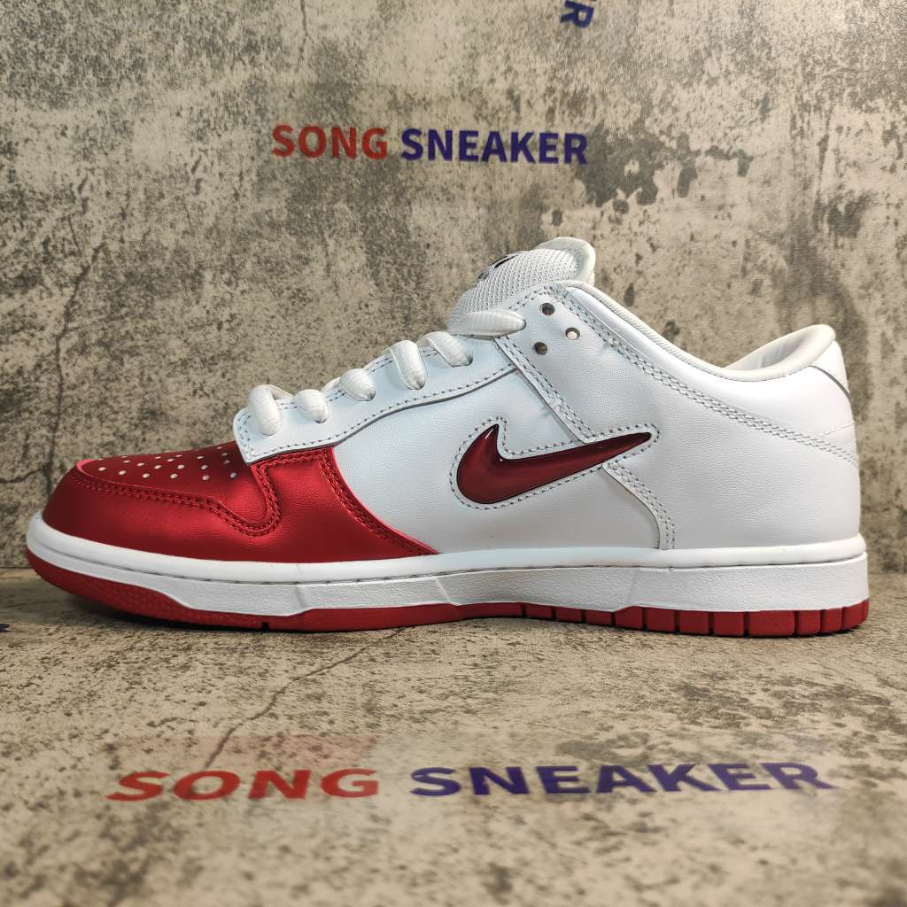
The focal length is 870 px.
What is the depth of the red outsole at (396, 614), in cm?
32.1
